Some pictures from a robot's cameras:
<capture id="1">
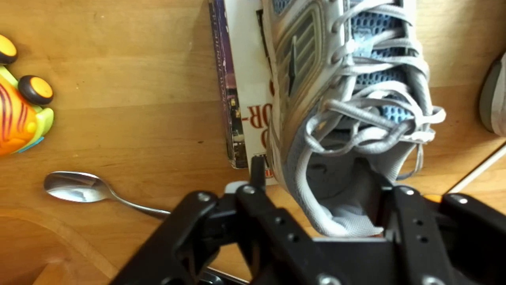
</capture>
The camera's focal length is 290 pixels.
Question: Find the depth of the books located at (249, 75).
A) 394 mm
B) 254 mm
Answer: B) 254 mm

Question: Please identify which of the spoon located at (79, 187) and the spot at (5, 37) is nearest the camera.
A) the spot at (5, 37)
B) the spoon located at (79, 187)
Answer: A) the spot at (5, 37)

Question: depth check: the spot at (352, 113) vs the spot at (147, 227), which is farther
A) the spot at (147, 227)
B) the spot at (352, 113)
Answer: A) the spot at (147, 227)

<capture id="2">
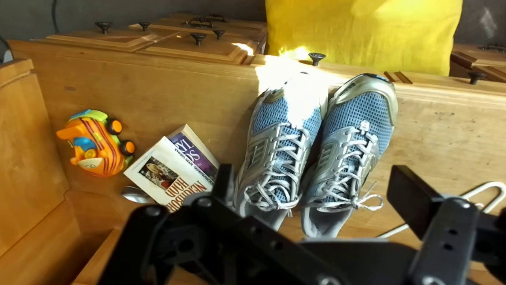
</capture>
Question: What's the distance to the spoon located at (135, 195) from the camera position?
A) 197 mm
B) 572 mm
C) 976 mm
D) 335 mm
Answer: B) 572 mm

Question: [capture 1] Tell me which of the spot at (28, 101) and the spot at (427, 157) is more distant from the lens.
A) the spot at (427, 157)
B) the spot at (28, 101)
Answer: A) the spot at (427, 157)

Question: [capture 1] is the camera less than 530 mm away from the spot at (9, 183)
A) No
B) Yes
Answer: B) Yes

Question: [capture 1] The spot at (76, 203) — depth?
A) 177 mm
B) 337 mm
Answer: B) 337 mm

